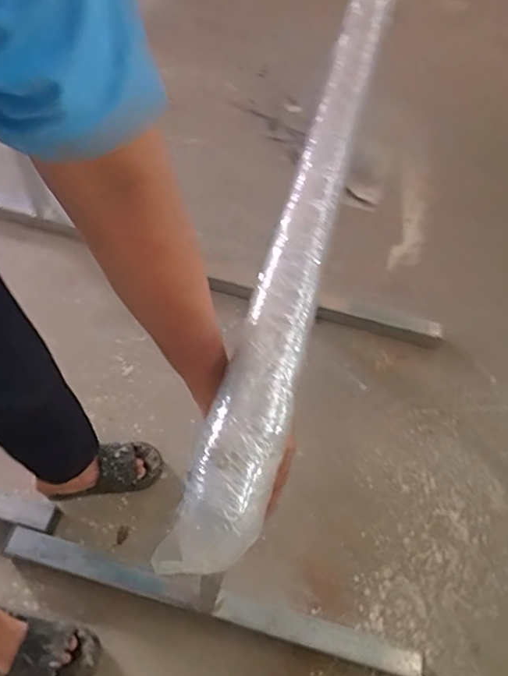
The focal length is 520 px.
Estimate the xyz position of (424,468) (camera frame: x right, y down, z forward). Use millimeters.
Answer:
(374, 285, 1162)

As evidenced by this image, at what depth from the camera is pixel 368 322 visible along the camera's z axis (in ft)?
4.407

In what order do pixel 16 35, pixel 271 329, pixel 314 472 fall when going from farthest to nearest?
pixel 314 472 → pixel 271 329 → pixel 16 35

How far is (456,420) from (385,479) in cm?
22.3

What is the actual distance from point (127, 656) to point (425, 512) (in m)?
0.640

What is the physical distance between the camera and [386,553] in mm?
1067

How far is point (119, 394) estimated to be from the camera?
1215 mm

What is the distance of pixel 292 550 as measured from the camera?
1.053 m

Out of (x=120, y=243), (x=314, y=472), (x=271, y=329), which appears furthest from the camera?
(x=314, y=472)

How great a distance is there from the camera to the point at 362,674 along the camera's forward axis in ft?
3.113

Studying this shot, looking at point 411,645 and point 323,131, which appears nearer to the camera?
point 323,131

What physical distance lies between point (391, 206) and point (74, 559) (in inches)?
49.18

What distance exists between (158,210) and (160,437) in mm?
884

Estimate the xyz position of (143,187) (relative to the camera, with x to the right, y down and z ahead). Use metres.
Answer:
(-0.074, -0.101, 0.347)

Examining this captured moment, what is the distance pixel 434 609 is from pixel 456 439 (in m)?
0.354

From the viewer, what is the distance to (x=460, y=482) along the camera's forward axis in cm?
114.6

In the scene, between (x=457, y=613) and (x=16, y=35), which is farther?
(x=457, y=613)

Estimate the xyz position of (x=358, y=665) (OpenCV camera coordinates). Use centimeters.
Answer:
(18.6, 58.2, 95.2)

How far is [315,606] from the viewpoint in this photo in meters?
1.002

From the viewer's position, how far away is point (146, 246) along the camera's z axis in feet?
1.215

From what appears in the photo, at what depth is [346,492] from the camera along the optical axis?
1131 mm

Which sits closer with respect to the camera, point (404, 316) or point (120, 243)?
point (120, 243)

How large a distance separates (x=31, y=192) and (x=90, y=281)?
0.303 m
